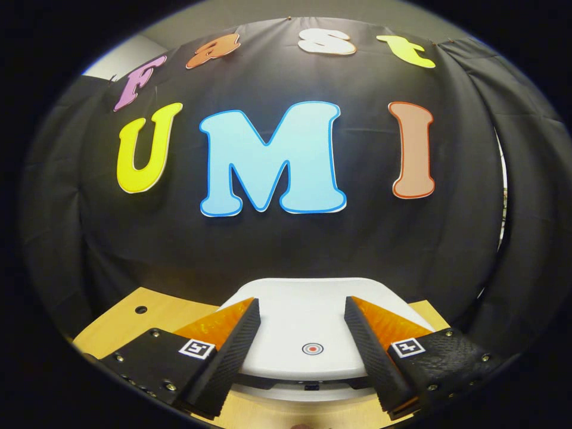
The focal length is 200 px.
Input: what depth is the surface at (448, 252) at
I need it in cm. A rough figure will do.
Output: ~42 centimeters
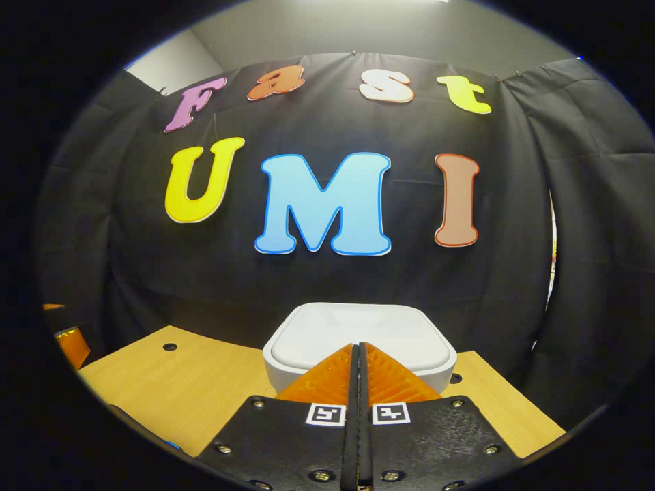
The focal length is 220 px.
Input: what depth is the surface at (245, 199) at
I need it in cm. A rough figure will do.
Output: ~56 centimeters
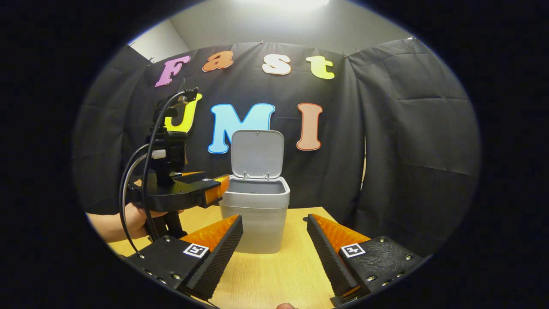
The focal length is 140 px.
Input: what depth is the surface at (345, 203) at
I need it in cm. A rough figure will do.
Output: ~78 centimeters
